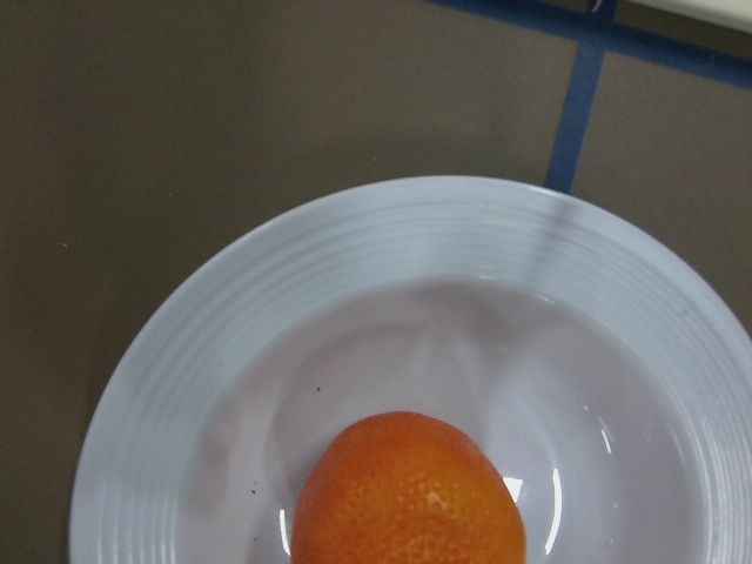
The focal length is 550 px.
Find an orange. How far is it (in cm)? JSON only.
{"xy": [403, 490], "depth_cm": 14.4}
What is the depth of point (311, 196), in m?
0.188
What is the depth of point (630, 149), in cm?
19.3
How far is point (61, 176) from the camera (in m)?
0.185
